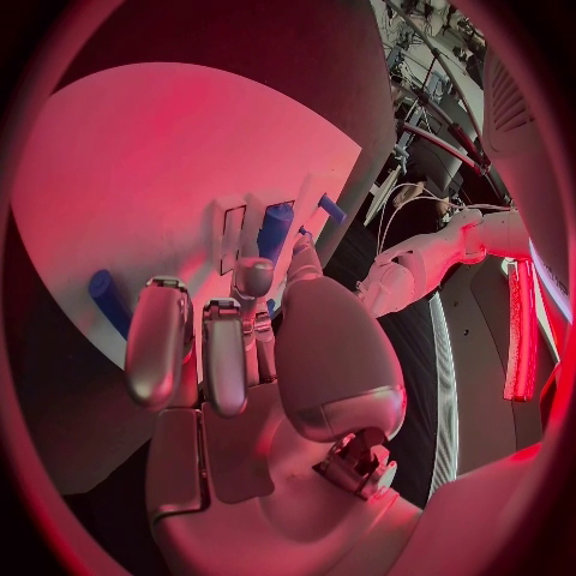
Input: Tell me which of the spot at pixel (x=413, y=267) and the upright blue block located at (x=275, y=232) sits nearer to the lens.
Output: The closer one is the upright blue block located at (x=275, y=232).
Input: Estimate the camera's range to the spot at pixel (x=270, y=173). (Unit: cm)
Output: I'd estimate 12.7cm.
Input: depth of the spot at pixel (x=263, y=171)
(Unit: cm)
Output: 11.9cm.
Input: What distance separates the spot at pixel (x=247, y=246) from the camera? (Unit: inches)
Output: Depth: 5.6in.
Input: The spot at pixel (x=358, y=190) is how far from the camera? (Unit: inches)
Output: Looks like 16.5in.
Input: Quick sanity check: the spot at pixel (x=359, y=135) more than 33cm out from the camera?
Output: no
